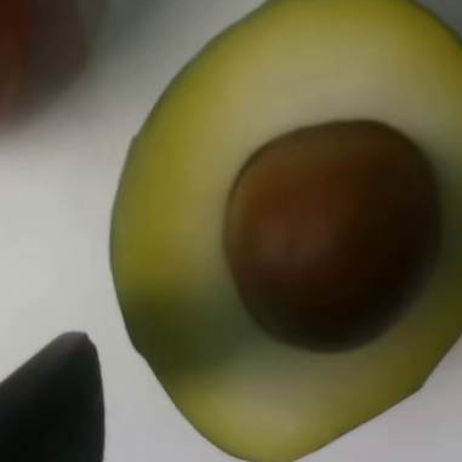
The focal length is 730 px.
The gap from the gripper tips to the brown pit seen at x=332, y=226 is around 0.028 meters.
